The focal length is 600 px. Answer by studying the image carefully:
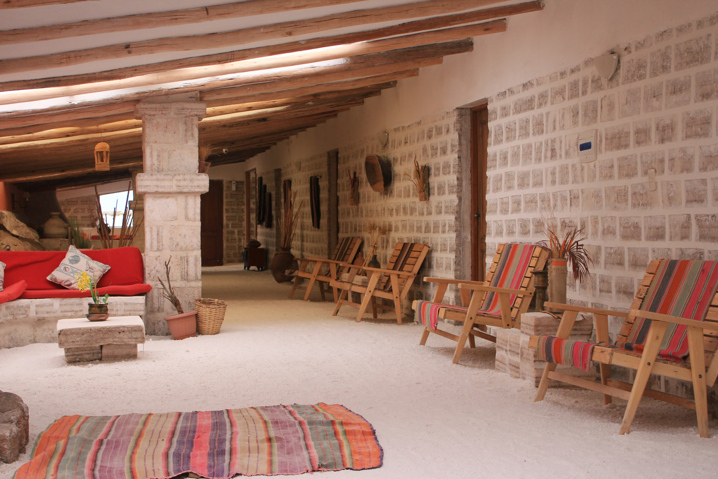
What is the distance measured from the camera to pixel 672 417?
10.2ft

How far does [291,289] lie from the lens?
8.40 metres

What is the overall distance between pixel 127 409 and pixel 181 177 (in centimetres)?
283

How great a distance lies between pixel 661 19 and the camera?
11.5 ft

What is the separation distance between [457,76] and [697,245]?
318 cm

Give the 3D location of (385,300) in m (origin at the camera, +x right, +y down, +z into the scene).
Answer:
(0.33, 0.76, 7.52)

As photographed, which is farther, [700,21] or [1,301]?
[1,301]

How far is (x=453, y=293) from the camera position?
6047 mm

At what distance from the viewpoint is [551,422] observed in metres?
3.01

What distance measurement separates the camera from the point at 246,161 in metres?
15.3

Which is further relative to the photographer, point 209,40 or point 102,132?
point 102,132

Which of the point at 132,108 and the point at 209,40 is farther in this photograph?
the point at 132,108

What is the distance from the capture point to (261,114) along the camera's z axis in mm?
7730

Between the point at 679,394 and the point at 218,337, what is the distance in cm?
367

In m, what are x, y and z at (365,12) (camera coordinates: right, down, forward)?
(0.04, -1.57, 4.18)

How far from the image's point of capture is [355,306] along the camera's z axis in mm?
6730

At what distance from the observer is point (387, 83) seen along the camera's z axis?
728cm

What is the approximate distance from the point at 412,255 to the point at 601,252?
2747 mm

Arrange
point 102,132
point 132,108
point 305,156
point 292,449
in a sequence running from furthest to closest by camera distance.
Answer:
1. point 305,156
2. point 102,132
3. point 132,108
4. point 292,449

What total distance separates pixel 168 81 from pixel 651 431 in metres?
4.25

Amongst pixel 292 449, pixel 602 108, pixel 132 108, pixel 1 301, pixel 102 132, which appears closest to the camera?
pixel 292 449

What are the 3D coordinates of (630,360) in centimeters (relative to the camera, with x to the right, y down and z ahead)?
(127, 57, 282)

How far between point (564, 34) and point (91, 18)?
3.15 metres
